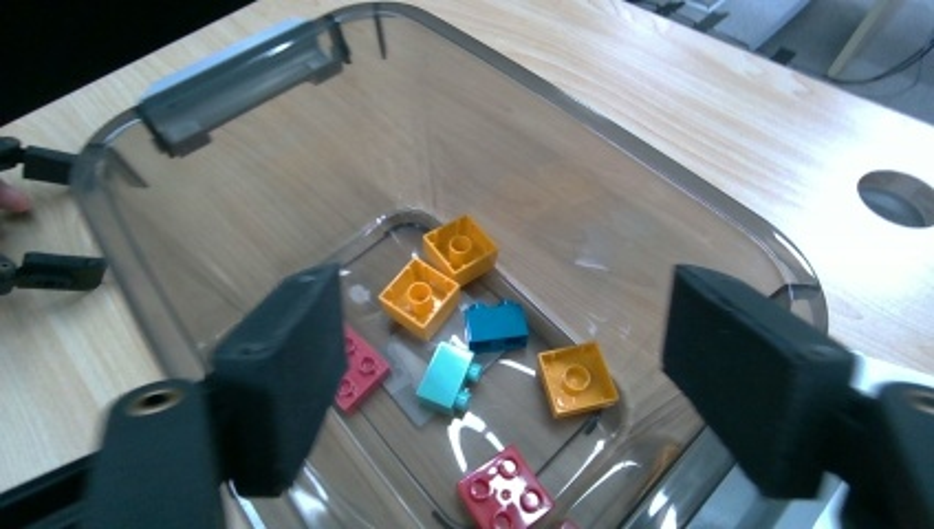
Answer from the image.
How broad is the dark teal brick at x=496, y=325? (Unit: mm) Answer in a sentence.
The dark teal brick at x=496, y=325 measures 33 mm across.
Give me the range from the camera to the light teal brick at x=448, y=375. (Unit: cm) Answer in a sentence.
The light teal brick at x=448, y=375 lies at roughly 24.0 cm from the camera.
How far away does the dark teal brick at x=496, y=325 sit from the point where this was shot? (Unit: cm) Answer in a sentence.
The dark teal brick at x=496, y=325 appears at a camera distance of 25.4 cm.
